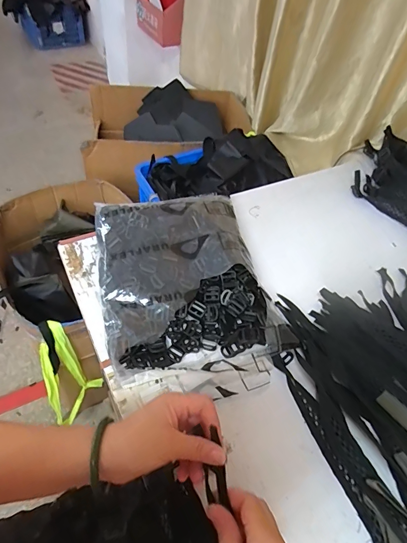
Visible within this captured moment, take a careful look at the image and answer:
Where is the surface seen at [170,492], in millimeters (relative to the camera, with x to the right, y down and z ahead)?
(-38, 259, 426)

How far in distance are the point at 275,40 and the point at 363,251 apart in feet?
2.445

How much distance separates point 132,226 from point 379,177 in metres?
0.563

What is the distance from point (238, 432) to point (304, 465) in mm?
92

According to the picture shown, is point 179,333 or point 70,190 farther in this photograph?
point 70,190

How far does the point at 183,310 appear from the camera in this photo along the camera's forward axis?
565 millimetres

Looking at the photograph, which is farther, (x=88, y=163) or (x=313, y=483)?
(x=88, y=163)

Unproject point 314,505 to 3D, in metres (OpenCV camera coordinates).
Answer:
(0.135, 0.283, 0.440)

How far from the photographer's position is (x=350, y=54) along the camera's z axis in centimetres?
94.6

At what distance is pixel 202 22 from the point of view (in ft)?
4.797

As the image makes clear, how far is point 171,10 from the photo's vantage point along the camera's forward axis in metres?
1.568

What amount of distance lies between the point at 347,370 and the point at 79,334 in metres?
0.640

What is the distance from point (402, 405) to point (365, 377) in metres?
0.054

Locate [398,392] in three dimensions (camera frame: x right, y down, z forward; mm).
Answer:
(262, 162, 489)

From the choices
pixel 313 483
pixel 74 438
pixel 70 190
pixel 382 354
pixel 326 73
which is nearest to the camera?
pixel 74 438

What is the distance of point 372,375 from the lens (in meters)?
0.508

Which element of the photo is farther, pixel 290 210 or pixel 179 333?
pixel 290 210

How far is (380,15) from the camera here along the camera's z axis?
2.858ft

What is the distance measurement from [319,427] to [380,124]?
809 mm

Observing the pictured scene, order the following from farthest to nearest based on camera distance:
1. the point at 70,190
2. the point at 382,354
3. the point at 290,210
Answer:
1. the point at 70,190
2. the point at 290,210
3. the point at 382,354

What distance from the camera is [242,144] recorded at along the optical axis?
1.164 m

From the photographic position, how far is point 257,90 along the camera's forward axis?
1214 mm

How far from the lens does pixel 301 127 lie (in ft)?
3.670
